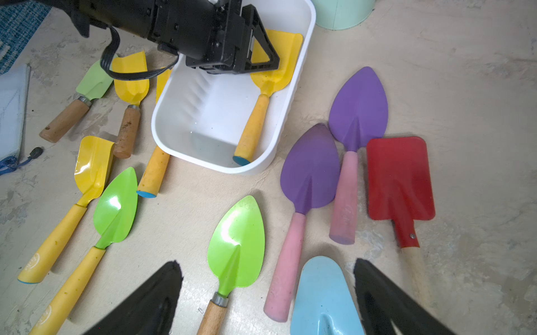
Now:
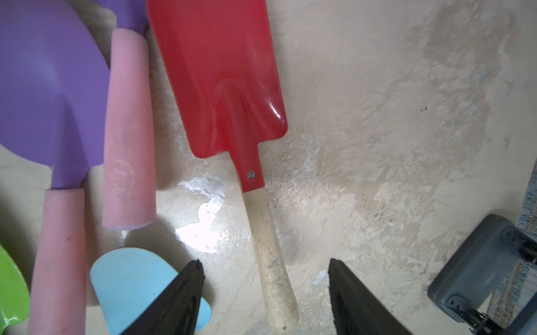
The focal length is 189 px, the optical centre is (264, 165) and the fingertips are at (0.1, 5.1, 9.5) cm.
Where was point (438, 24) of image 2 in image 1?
out of view
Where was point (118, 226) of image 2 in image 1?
[343, 237]
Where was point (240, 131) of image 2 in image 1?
[403, 208]
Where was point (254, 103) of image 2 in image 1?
[412, 195]
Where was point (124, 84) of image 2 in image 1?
[350, 173]
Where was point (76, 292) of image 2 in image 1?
[296, 273]
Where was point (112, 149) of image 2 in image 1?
[345, 199]
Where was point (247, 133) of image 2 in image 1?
[407, 211]
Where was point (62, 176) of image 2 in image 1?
[302, 208]
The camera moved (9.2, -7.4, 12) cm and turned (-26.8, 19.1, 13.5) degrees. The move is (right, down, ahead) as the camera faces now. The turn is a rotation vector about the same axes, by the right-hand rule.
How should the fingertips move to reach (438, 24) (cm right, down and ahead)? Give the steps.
Same point in image 1: out of view, so can't triangulate
Depth ~ 14.9 cm
Right of the camera ~ 13.8 cm
Down from the camera ~ -10.4 cm
From the fingertips = (right, down, depth) - fingertips = (13.8, -10.4, 14.9) - (0.1, 5.1, 9.5) = (13.7, -15.5, 5.4) cm
Between the fingers? no
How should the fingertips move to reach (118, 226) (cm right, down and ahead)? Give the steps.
Same point in image 1: (343, 237)
Lens distortion: small
Corrected for the turn = (343, 237) rotated by (26.8, -19.1, -13.5) degrees = (276, 133)
Parallax in x = 276 - 118 = 158 px
Pixels from centre = 276 - 264 = 12 px
Depth = (focal length * move right - pixels from centre * move ahead) / parallax = (189 * 9.2 - 12 * 12) / 158 = (1738.8 - 144) / 158 = 1594.8 / 158 = 10.1 cm
Right of the camera ~ -7.8 cm
Down from the camera ~ 3.1 cm
From the fingertips = (right, down, depth) - fingertips = (-7.8, 3.1, 10.1) - (0.1, 5.1, 9.5) = (-7.9, -2.0, 0.6) cm
Between the fingers? no
